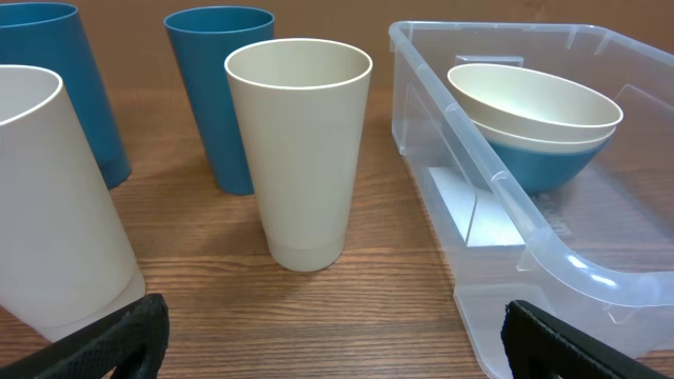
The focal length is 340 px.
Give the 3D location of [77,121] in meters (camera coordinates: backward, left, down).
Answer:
(-0.183, 0.142, -0.037)

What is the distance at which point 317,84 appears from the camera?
0.250 metres

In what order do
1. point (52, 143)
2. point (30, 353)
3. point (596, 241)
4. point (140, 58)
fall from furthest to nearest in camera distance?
point (140, 58) → point (596, 241) → point (30, 353) → point (52, 143)

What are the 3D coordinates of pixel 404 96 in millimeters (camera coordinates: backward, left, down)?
(-378, -73, -104)

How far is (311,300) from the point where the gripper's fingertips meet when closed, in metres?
0.182

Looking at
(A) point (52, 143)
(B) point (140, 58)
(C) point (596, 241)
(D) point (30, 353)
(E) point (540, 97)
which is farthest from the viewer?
(B) point (140, 58)

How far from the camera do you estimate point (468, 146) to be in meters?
0.207

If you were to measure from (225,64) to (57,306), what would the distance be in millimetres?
173

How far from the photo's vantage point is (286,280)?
28.2cm

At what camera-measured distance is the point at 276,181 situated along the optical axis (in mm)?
224

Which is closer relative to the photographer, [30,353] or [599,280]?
[599,280]

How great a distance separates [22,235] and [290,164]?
137 millimetres

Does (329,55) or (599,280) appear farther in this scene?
(329,55)

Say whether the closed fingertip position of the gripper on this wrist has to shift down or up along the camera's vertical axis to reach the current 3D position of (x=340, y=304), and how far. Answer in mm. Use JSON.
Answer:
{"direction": "down", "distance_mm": 55}

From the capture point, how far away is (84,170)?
0.184 m

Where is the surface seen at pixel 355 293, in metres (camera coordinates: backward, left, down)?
(-0.274, -0.013, 0.082)

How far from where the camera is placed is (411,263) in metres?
0.300

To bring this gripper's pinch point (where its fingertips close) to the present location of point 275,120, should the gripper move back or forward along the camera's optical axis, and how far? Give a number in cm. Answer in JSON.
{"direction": "forward", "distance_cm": 9.6}

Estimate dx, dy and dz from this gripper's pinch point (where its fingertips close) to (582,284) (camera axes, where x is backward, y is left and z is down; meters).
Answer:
(-0.038, -0.097, 0.003)

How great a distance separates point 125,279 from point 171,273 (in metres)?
0.053

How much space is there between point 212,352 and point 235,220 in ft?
0.428

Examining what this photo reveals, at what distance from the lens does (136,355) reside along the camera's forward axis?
0.267 feet

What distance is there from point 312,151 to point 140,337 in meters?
0.140

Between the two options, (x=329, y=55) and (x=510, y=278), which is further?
(x=329, y=55)

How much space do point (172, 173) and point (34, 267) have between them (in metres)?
0.226

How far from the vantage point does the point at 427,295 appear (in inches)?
10.82

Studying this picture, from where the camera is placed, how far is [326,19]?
1.721ft
